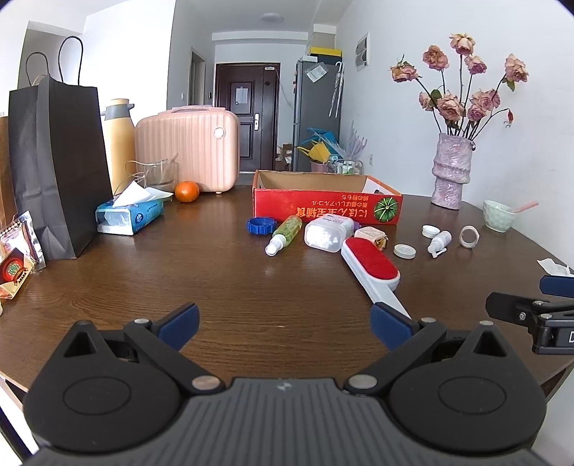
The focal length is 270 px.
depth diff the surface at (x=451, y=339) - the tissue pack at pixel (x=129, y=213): -0.364 m
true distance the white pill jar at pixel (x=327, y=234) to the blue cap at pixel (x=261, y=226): 0.120 m
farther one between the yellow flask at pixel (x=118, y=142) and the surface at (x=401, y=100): the surface at (x=401, y=100)
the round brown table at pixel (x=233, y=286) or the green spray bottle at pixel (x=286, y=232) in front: the round brown table
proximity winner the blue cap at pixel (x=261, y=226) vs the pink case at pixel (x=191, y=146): the blue cap
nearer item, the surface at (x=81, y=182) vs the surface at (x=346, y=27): the surface at (x=81, y=182)
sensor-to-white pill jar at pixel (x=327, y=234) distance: 0.426 m
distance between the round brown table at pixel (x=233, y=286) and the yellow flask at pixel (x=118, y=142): 0.625 m
